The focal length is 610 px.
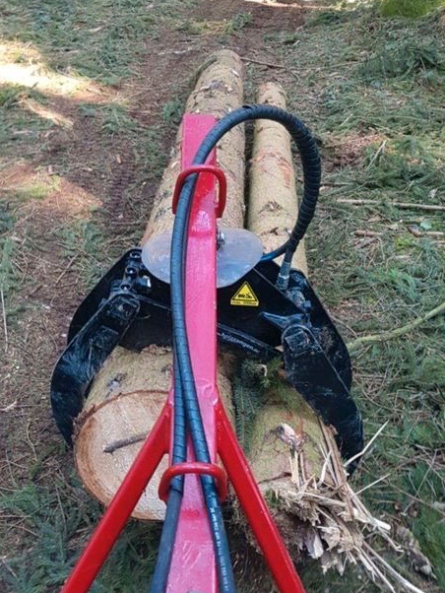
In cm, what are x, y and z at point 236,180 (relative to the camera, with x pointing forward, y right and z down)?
(424, 10, -81)

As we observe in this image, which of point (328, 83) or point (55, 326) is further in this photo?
point (328, 83)

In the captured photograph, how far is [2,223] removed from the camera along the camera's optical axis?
14.7ft

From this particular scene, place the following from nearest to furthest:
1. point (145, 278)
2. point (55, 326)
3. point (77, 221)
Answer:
point (145, 278)
point (55, 326)
point (77, 221)

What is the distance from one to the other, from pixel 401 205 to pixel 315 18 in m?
5.24

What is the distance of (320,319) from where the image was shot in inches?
101

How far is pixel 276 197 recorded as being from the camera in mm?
4037

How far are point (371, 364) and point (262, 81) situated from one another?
4.57 metres

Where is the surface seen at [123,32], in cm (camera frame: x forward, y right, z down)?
(846, -140, -373)

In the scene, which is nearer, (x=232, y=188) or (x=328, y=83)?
(x=232, y=188)

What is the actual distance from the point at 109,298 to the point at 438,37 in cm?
600

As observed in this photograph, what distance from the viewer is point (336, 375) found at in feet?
7.68

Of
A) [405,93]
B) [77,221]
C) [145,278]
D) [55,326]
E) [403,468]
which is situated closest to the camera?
[145,278]

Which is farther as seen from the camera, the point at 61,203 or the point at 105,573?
the point at 61,203

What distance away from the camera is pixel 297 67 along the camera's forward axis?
7.27 m

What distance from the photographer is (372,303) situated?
373 cm

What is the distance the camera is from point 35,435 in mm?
3054

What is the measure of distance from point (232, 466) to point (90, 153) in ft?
14.7

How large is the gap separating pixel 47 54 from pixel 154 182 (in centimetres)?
357

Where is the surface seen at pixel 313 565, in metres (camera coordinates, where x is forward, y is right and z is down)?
(2.42, 0.35, 1.05)

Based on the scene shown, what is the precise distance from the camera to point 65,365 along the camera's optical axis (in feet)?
8.10

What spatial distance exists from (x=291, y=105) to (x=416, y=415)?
412 centimetres

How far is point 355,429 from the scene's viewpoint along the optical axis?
8.20 feet
